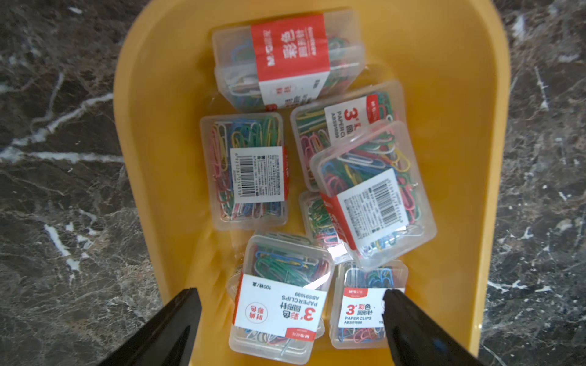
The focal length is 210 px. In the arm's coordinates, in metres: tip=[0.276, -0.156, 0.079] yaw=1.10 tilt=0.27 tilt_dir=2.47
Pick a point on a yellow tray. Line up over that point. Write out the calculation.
Yellow tray: at (436, 44)
Spot straight below the gripper: (288, 269)
Gap right in the picture: about 0.073 m
Gap up in the picture: about 0.109 m
Picture right, in the arm's axes = (cos(yaw), sin(yaw)) = (cos(1.10), sin(1.10)) = (0.454, 0.891)
Picture up, in the arm's axes = (-sin(yaw), cos(yaw)) = (-0.891, 0.454)
Move = gap right * picture right + gap up * picture up = 0.073 * (0.454, 0.891) + 0.109 * (-0.891, 0.454) = (-0.064, 0.115) m
Goal = tip + move = (0.276, -0.156) + (-0.064, 0.115) = (0.212, -0.041) m
Length of the move = sqrt((-0.064)^2 + 0.115^2) = 0.132 m
Lined up before the move (within 0.02 m)? 0.132 >= 0.02, so no
